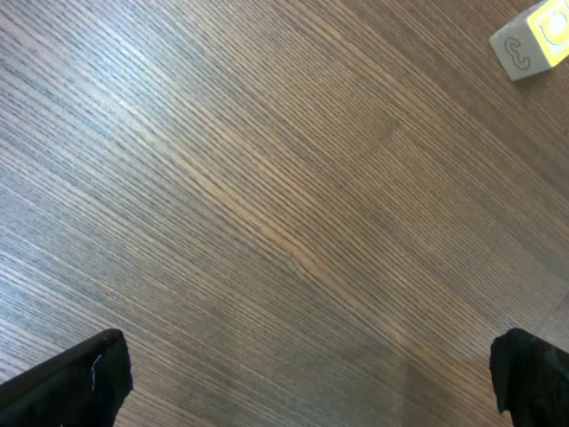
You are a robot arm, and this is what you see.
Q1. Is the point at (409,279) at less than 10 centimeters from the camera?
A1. No

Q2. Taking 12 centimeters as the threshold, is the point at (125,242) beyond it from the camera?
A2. Yes

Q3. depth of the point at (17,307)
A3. I'd estimate 19.0 centimeters.

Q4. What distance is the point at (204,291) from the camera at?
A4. The depth is 20.3 centimeters.

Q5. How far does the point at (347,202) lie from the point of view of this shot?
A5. Somewhere near 21.1 centimeters.

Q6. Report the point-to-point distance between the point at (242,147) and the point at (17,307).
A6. It's about 13.0 centimeters.

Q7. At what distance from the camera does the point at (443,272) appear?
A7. Approximately 22.4 centimeters.

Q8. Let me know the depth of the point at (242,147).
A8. Roughly 20.1 centimeters.

